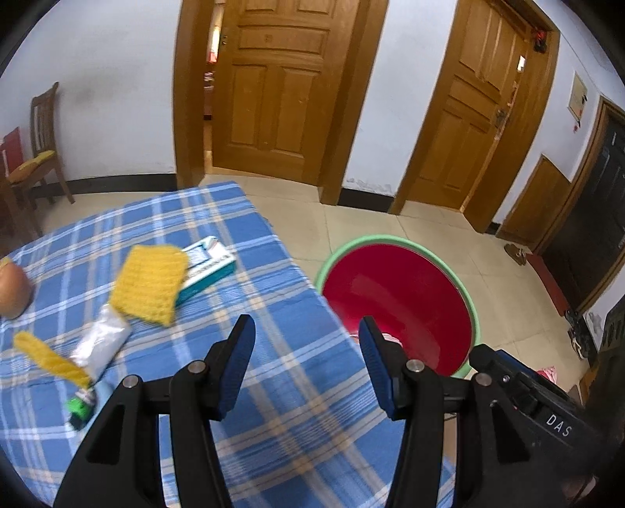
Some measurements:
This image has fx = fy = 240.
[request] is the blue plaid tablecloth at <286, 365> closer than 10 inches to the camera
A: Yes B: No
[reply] A
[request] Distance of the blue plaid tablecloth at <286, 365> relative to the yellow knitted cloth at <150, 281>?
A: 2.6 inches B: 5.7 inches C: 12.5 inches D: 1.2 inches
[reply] B
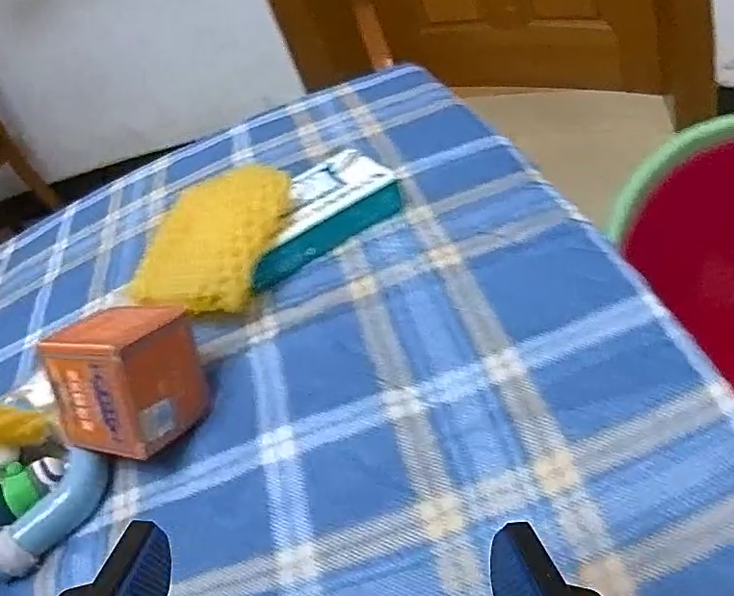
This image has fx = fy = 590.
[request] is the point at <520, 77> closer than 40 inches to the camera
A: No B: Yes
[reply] A
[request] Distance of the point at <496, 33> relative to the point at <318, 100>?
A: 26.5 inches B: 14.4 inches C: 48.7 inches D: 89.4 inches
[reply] C
